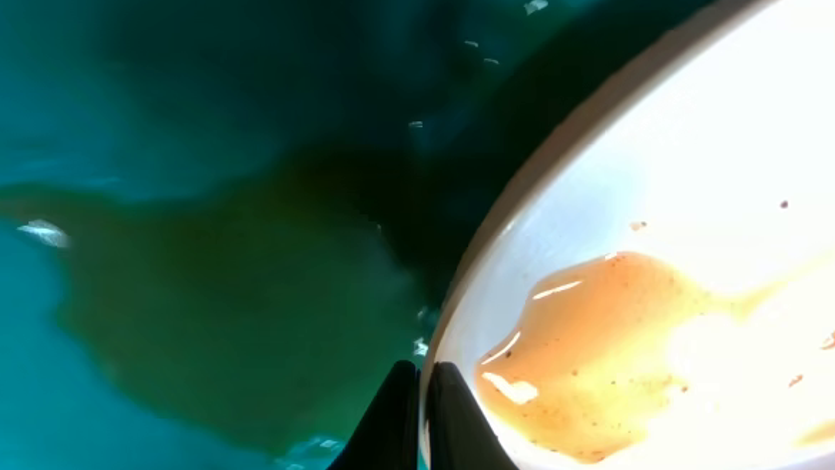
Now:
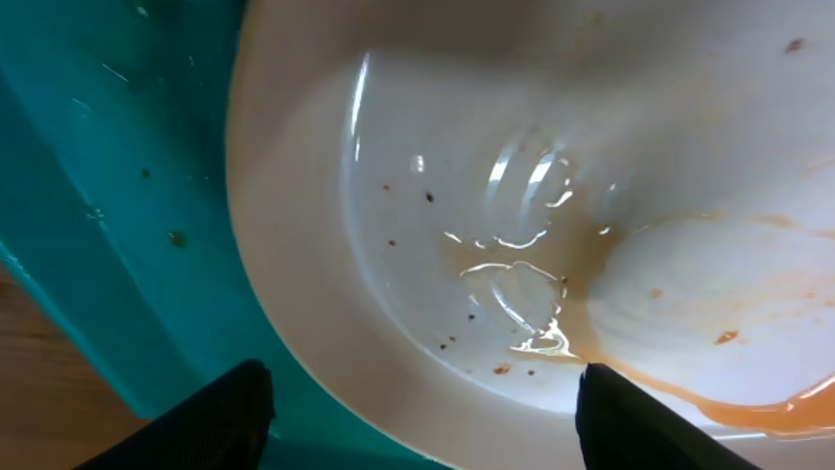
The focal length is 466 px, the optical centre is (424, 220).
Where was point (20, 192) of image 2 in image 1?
out of view
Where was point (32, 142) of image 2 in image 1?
out of view
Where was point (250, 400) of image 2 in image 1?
on the gripper
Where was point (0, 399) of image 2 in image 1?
out of view
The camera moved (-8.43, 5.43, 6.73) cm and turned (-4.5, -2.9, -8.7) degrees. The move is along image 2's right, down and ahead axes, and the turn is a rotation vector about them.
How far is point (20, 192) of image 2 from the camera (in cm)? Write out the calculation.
Match in image 1: out of view, so can't triangulate
Estimated depth: about 10.0 cm
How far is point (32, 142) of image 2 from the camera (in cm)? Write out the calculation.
Match in image 1: out of view, so can't triangulate
Estimated depth: about 9.8 cm
